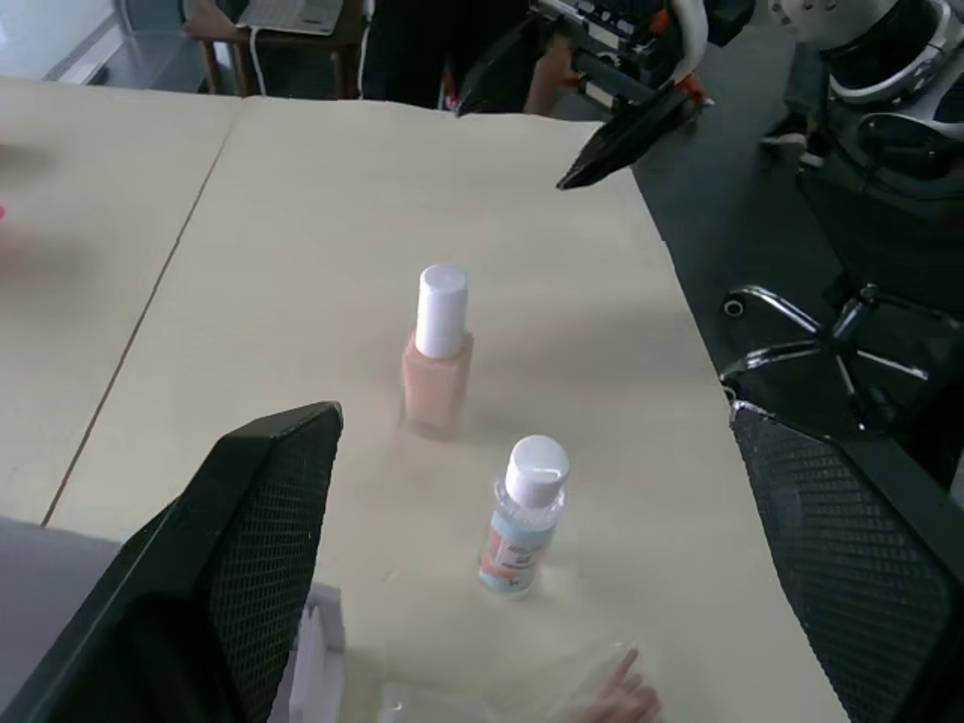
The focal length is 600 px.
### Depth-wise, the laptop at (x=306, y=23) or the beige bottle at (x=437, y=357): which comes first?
The beige bottle.

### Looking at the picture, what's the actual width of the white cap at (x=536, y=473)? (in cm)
2.4 centimeters.

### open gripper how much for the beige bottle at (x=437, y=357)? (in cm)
3.3 centimeters.

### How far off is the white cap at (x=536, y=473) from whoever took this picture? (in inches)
8.9 inches.

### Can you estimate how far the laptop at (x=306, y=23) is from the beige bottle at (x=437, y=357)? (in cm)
118.4 centimeters.

